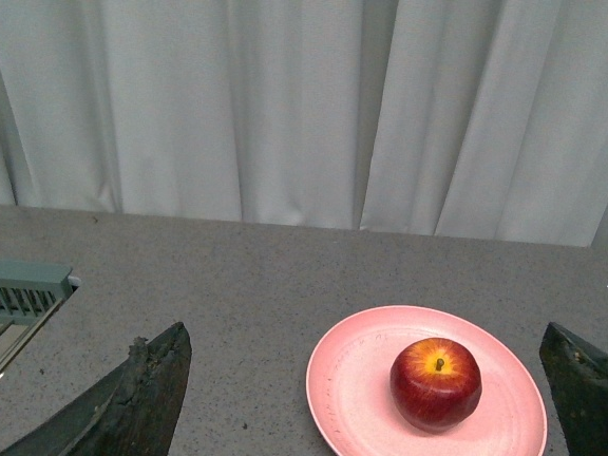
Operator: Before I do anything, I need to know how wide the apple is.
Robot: 81 mm
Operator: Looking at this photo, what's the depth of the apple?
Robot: 355 mm
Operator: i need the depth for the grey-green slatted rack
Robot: 575 mm
